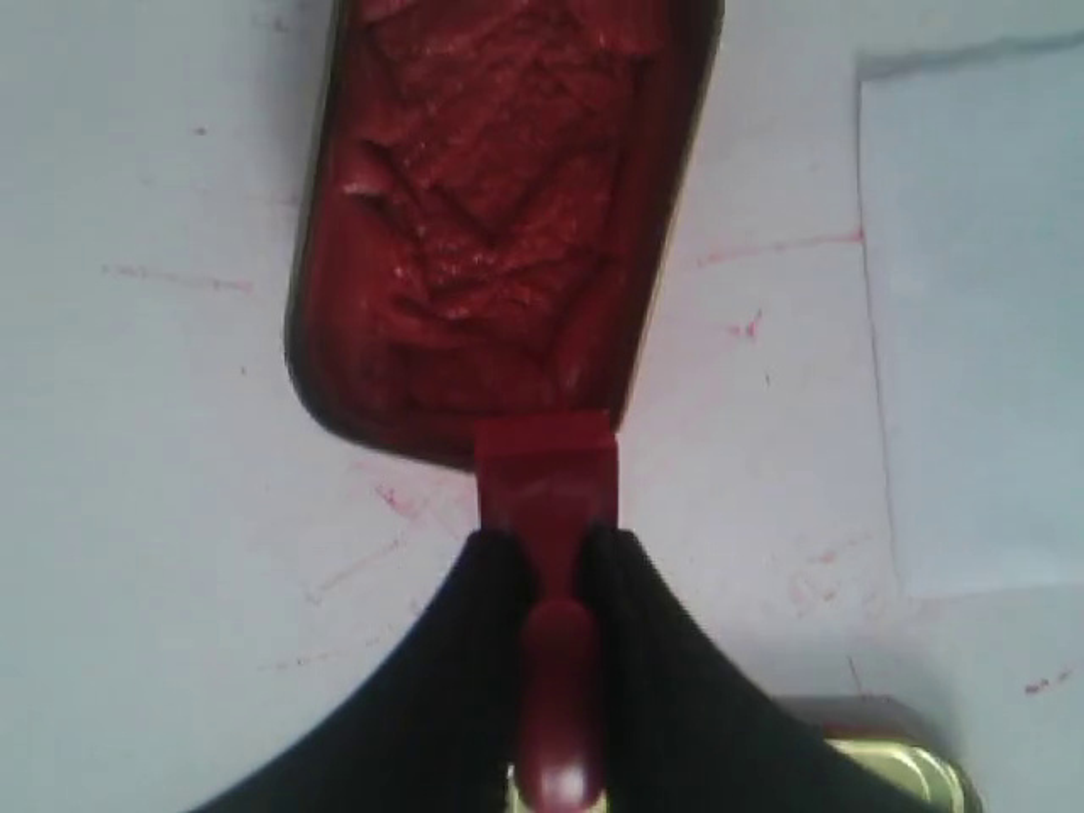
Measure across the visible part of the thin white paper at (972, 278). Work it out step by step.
True size: about 13.5 cm
Edge pixels: (972, 60), (972, 591)
Size in the image = 591 - 60 = 531 px
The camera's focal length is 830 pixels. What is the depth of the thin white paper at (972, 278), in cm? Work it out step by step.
Depth = focal length * true size / size in the image = 830 * 13.5 / 531 = 21.1 cm
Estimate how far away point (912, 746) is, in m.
0.226
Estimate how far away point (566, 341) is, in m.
0.208
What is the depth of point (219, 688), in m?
0.255
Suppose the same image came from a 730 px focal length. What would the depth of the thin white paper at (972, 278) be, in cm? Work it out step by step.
Depth = focal length * true size / size in the image = 730 * 13.5 / 531 = 18.6 cm
